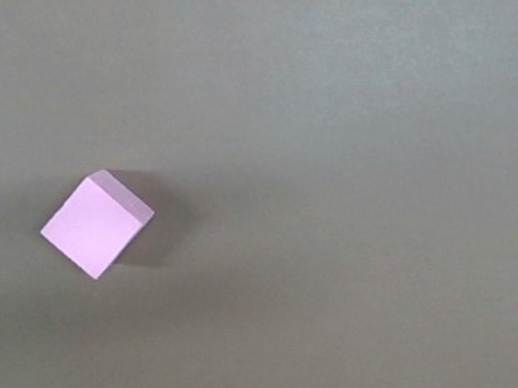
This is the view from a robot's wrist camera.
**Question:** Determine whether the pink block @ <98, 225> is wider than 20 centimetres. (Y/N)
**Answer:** N

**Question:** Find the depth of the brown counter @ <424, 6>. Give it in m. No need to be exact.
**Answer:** 0.59 metres

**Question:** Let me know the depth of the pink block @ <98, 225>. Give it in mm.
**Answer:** 549 millimetres

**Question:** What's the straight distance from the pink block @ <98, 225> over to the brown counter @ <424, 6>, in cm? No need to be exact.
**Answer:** 33 centimetres

